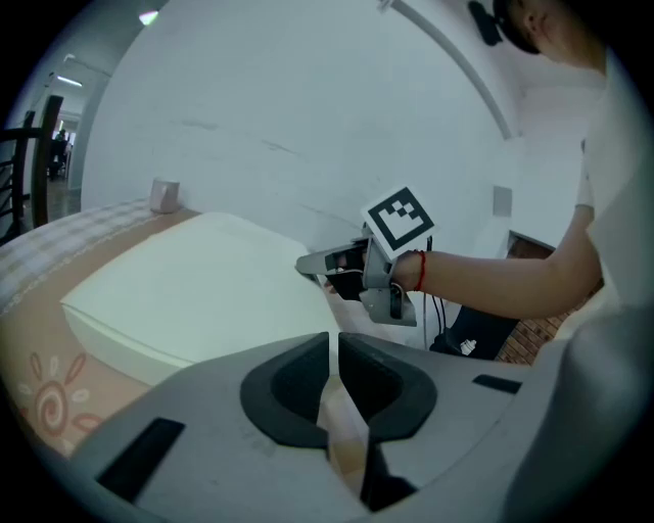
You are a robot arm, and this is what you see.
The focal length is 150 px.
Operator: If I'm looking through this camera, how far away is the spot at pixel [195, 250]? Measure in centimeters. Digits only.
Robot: 15.7
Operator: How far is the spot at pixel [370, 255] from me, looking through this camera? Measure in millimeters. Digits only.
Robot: 161
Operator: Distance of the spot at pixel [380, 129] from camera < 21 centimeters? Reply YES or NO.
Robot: NO
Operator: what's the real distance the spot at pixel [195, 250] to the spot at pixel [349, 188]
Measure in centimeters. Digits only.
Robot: 50.2
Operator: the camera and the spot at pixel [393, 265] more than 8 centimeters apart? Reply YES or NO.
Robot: YES
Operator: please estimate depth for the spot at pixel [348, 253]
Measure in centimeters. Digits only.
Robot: 19.2
